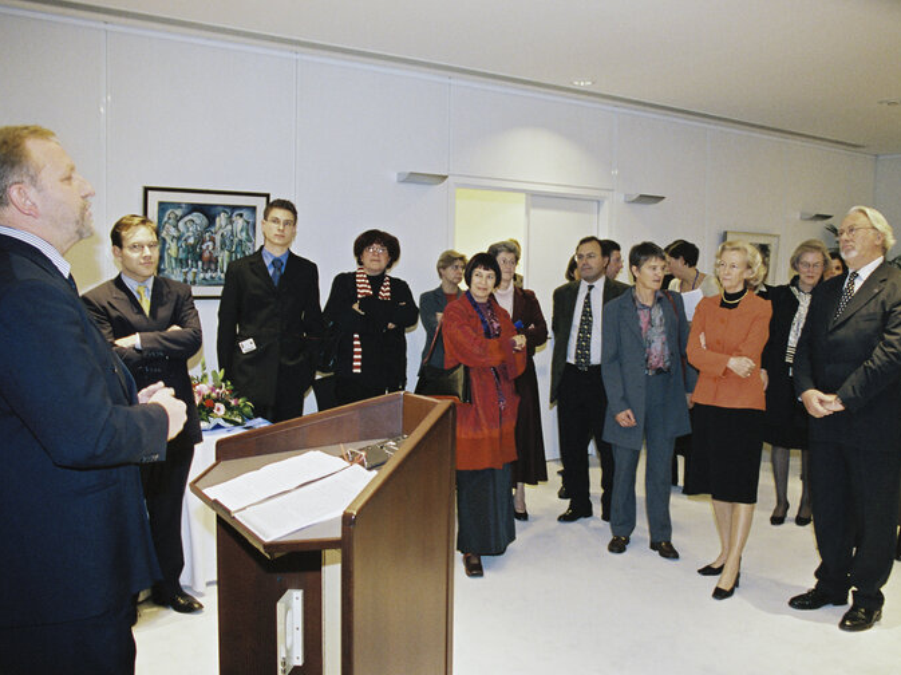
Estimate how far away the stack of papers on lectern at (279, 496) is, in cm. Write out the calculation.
Opposite edges: (241, 525), (375, 471)
Actual size ~ 33.2 cm
Size in pixels = sqrt((375 - 241)**2 + (525 - 471)**2) = 144 px
Focal length ~ 680 px
Distance from the camera = focal length * actual size / size in pixels = 680 * 33.2 / 144 = 156.8 cm
